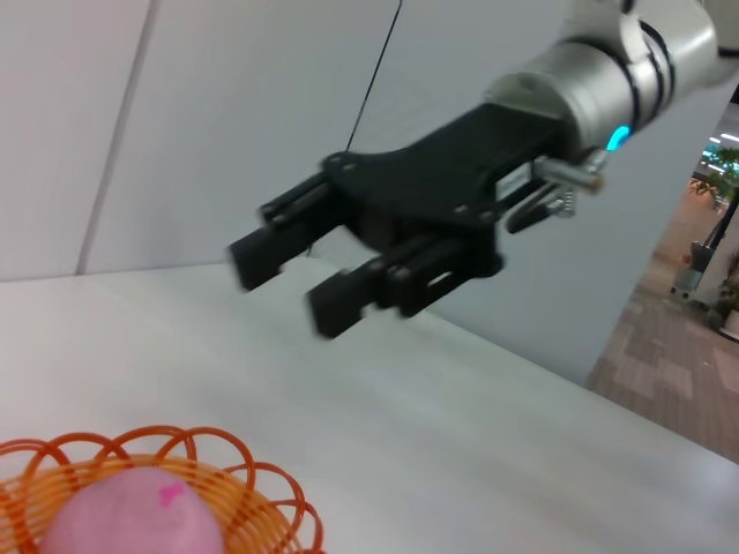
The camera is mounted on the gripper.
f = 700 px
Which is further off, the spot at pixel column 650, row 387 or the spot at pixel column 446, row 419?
spot at pixel column 650, row 387
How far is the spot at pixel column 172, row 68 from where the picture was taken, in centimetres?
57.8
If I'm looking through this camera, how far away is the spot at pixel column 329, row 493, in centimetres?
41.2
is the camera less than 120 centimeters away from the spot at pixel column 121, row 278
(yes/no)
yes
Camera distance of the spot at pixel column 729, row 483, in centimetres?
69.6
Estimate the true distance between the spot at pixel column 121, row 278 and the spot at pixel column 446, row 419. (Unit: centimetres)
30.4
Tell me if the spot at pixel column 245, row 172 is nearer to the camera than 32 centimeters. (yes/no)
no
